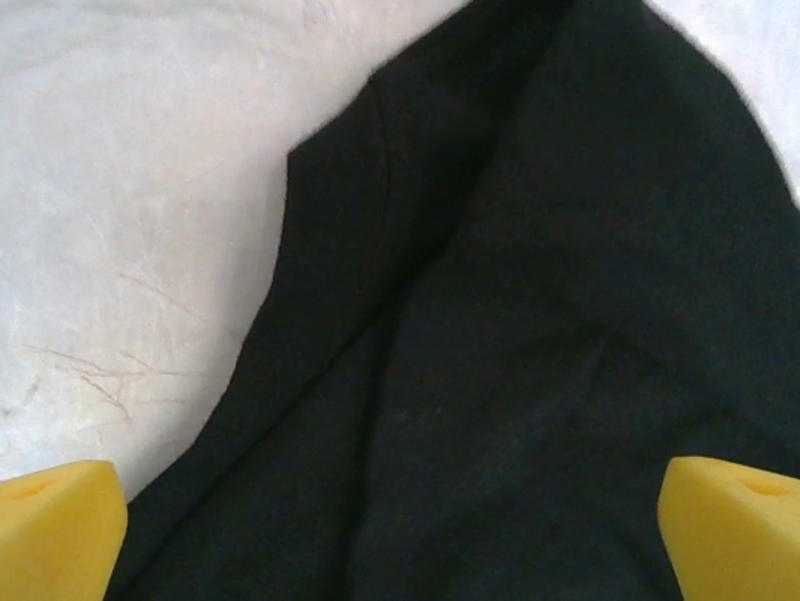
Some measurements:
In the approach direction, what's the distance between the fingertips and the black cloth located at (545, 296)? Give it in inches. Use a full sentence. Moving straight along its axis, the tool tip reaches the level of the black cloth located at (545, 296) after 2.7 inches.
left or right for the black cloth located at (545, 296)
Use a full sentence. The lateral correction needed for the black cloth located at (545, 296) is to the right.
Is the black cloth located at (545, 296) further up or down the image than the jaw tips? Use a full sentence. In the image, the black cloth located at (545, 296) appears further up.
